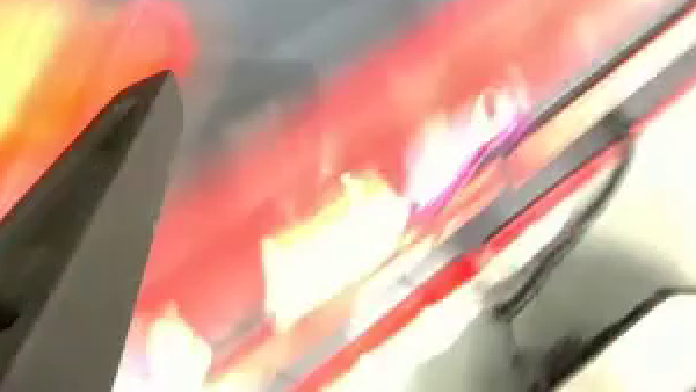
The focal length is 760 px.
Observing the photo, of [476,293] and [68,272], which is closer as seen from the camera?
[68,272]

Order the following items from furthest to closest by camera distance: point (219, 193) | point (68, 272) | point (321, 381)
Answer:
point (321, 381), point (219, 193), point (68, 272)

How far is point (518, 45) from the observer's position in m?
0.227

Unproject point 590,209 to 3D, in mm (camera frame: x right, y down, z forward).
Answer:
(345, 21, 1069)

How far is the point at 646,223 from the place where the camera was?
108.2cm

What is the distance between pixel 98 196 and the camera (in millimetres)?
98

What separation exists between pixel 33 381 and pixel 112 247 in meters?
0.023

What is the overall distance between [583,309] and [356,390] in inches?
12.98

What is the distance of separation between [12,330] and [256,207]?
0.446 ft

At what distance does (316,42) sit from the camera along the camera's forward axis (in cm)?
20.2

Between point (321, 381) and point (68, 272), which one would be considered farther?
point (321, 381)

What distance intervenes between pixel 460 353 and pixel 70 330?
0.989 m

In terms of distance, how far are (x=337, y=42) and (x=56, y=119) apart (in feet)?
0.242

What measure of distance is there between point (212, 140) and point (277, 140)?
0.64 inches

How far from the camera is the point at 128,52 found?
0.671ft

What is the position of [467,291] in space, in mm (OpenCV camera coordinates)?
(165, 129, 1051)

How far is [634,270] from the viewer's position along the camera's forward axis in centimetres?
107.0

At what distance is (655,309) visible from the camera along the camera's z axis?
86.3 cm

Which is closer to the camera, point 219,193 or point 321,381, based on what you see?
point 219,193

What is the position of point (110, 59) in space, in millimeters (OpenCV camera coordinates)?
(-61, -36, 205)

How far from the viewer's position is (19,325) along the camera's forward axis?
0.265 ft

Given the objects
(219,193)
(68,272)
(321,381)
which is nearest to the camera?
(68,272)

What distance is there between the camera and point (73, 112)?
20.2 cm
